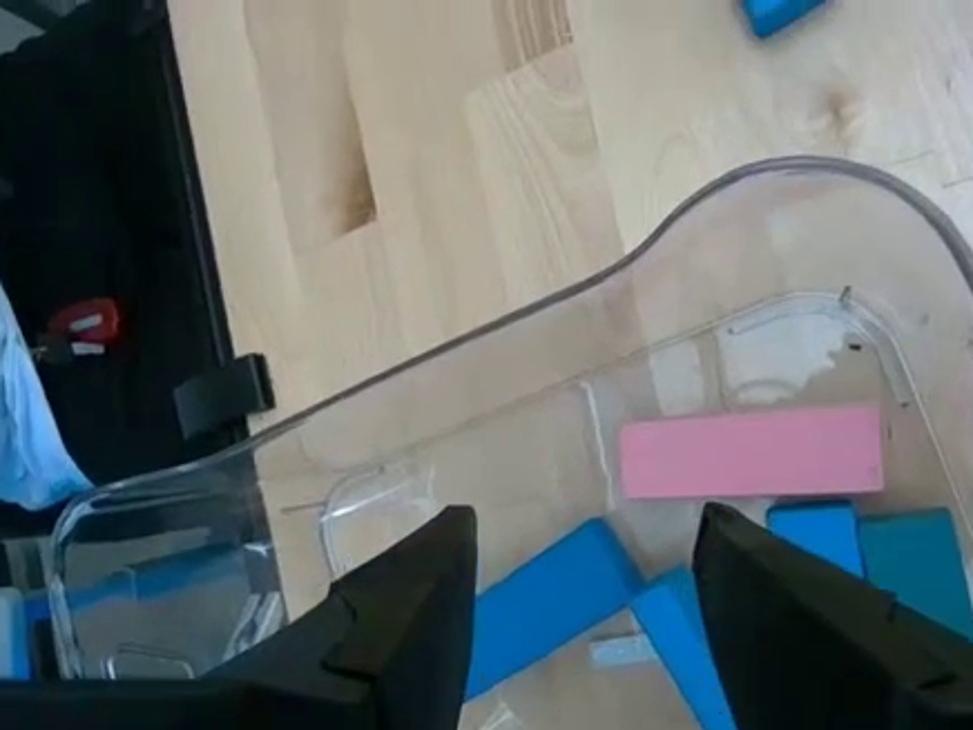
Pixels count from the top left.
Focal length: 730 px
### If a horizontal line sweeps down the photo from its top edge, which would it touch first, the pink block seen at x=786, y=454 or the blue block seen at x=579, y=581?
the pink block

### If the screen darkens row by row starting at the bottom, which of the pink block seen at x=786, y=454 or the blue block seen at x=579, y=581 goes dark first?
the blue block

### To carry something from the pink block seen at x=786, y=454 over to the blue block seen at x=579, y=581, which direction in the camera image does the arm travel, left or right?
left

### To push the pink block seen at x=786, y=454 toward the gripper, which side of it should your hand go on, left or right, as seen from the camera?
right

